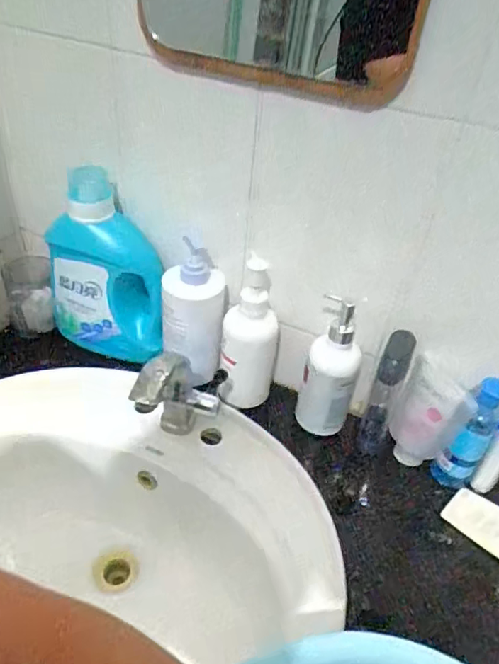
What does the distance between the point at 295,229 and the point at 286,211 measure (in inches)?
1.03

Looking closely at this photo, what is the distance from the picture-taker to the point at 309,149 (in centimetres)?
58.0

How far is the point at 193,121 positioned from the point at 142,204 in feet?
0.662

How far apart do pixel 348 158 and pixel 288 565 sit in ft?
1.475

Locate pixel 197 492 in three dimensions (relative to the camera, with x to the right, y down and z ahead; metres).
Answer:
(-0.065, 0.200, 0.655)

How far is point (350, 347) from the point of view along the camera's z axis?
0.626 meters

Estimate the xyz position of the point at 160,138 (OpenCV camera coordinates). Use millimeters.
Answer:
(-111, -242, 659)

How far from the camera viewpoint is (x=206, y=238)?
831 mm

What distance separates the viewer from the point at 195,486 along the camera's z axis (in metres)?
0.655

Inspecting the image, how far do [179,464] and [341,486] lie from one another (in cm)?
21.6

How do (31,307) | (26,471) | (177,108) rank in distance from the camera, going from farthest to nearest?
(31,307), (26,471), (177,108)

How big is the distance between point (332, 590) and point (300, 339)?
0.994ft

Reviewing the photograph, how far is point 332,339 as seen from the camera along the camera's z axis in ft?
2.069

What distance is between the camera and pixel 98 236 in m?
0.681

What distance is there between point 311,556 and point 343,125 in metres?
0.460

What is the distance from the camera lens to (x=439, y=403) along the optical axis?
60.8cm

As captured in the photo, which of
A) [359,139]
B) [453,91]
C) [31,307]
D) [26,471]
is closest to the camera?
[453,91]

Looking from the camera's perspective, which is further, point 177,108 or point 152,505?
point 152,505

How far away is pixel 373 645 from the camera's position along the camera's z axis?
1.296 feet

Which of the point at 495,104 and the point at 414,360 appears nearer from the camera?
the point at 495,104

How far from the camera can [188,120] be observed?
0.616m

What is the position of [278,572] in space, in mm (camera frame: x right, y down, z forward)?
(33, 271, 595)

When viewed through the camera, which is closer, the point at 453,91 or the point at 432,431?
the point at 453,91
